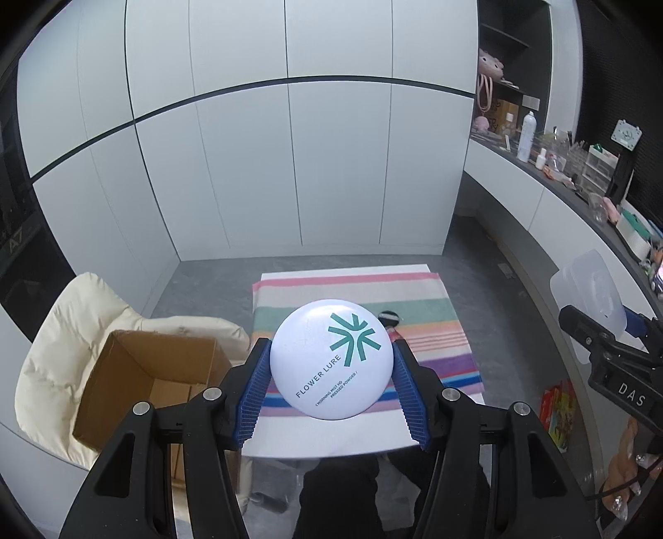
**Question:** Need to know the nearer one: point column 393, row 238 or point column 127, row 297.
**Answer:** Point column 127, row 297

**Question:** depth of point column 285, row 390
**Answer:** 10.3 cm

**Question:** how far away is point column 247, row 98 from the camera in this shot
**Answer:** 92.3 cm

